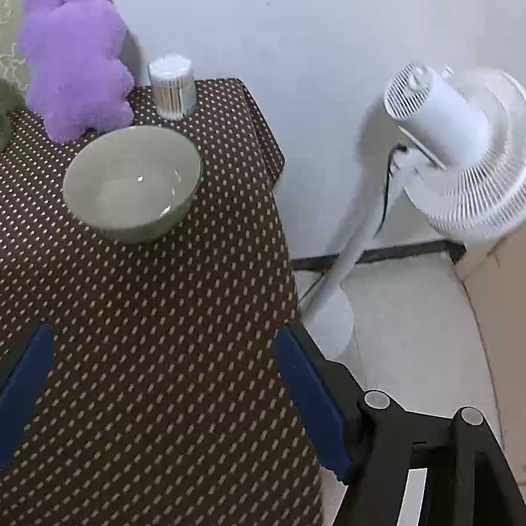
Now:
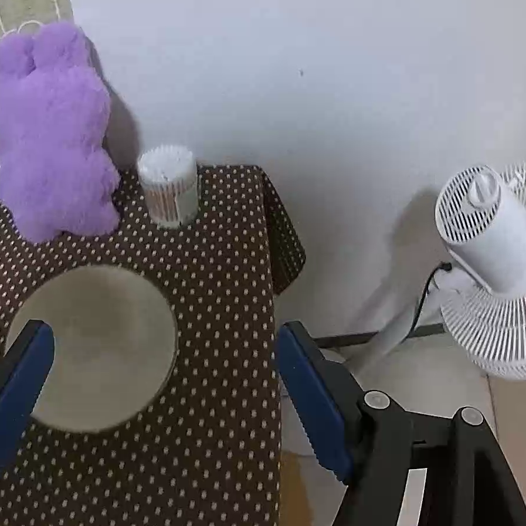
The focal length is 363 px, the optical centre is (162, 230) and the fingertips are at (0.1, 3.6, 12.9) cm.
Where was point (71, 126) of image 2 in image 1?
[97, 41]
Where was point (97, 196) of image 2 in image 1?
[117, 94]
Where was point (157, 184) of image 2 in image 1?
[165, 80]
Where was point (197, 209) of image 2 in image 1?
[196, 106]
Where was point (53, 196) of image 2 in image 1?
[81, 97]
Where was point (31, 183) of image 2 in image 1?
[64, 87]
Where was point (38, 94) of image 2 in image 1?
[69, 19]
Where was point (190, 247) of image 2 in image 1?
[193, 133]
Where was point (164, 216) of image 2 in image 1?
[170, 107]
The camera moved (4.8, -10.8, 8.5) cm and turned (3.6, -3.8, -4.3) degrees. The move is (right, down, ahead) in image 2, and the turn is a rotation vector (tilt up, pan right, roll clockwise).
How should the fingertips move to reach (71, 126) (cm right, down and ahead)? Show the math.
In image 1: (97, 41)
Lens distortion: noticeable, but triangulation still works here
With the camera's turn undone = (97, 41) rotated by (-3.6, 3.8, 4.3) degrees = (136, 67)
Shift in x = 136 − 71 = 65 px
Pixels from centre = 136 − 162 = -26 px
Depth = (focal length × move right − pixels from centre × move ahead) / shift = (363 × 4.8 − (-26) × 8.5) / 65 = (1742.4 − (-221)) / 65 = 1963.4 / 65 = 30.2 cm
Right of the camera ≈ -8.0 cm
Down from the camera ≈ -9.1 cm
Offset = (right, down, depth) − fingertips = (-8.0, -9.1, 30.2) − (0.1, 3.6, 12.9) = (-8.1, -12.7, 17.3) cm
Between the fingers? no
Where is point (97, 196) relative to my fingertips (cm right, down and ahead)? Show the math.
In image 1: (117, 94)
Lens distortion: too large to triangulate
Depth by eye ≈ 34.2 cm
Right of the camera ≈ -6.3 cm
Down from the camera ≈ -3.3 cm
Offset = (right, down, depth) − fingertips = (-6.3, -3.3, 34.2) − (0.1, 3.6, 12.9) = (-6.4, -6.9, 21.3) cm
Between the fingers? no
